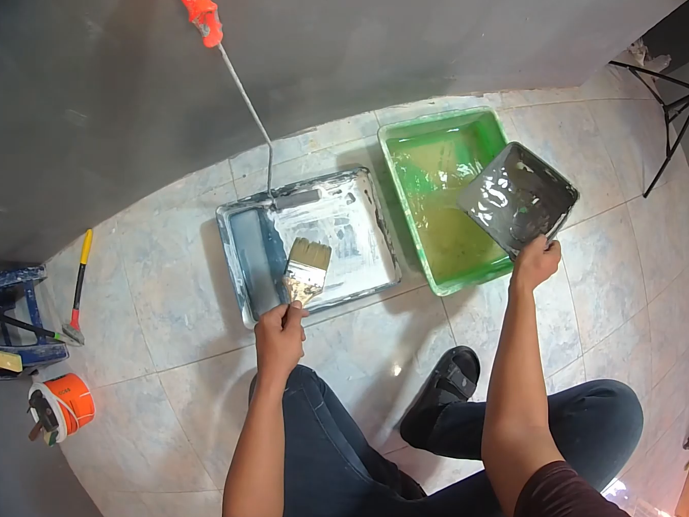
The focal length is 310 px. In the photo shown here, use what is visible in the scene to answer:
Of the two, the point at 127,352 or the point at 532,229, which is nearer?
the point at 532,229

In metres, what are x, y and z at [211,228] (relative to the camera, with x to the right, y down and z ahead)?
(-0.328, -0.072, 0.719)

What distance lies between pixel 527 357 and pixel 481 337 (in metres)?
0.331

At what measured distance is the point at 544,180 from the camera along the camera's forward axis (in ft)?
1.793

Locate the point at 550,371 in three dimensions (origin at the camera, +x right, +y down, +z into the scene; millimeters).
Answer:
(577, 325, 705)

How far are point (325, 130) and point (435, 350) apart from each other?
0.608 m

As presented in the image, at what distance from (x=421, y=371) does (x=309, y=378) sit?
28.3 cm

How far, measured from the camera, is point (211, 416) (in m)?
0.700

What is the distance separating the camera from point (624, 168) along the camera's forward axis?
2.431ft

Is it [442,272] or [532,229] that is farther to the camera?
[442,272]

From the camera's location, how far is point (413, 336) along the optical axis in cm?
71.3

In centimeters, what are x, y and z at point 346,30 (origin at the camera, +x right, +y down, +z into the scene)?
(-0.8, -37.8, 41.9)

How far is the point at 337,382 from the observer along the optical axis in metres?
0.713

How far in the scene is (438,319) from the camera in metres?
0.718

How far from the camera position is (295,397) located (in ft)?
1.820

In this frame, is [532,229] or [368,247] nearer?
[532,229]

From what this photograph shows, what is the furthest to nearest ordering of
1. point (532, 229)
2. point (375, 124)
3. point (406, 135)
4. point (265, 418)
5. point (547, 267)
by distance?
1. point (375, 124)
2. point (406, 135)
3. point (532, 229)
4. point (547, 267)
5. point (265, 418)

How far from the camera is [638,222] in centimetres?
72.7

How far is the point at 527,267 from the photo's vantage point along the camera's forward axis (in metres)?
0.465

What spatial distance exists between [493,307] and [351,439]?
18.33 inches

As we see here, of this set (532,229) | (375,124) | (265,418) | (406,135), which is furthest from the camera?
(375,124)

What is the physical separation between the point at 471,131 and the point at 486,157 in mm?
91

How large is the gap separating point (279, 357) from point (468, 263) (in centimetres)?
48.5
